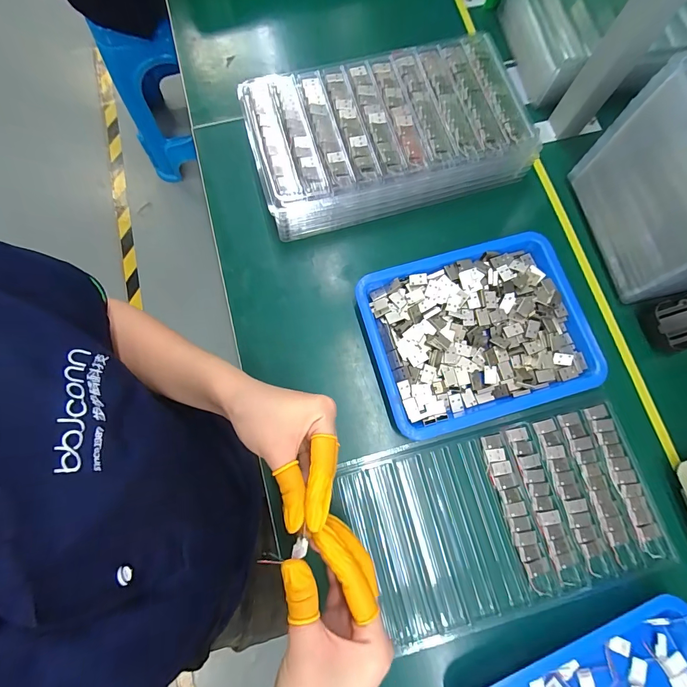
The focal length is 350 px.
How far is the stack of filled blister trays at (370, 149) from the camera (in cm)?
40.3
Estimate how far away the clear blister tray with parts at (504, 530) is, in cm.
33.2
